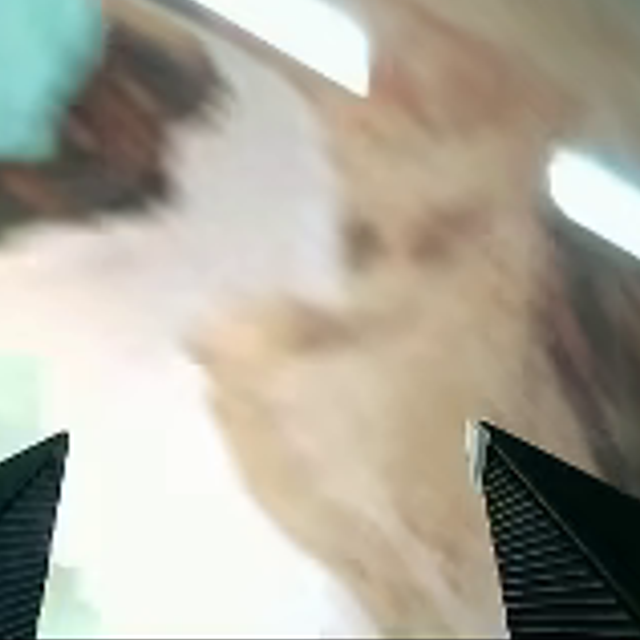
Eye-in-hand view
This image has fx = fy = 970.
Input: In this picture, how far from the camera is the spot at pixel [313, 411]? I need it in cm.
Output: Approximately 54.1cm.
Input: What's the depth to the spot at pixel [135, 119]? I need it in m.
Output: About 0.526m from the camera.
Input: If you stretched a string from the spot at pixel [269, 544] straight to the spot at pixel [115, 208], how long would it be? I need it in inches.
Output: Looks like 7.5in.
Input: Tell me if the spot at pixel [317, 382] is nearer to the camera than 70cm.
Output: yes
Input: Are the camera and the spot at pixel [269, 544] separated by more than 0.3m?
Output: yes
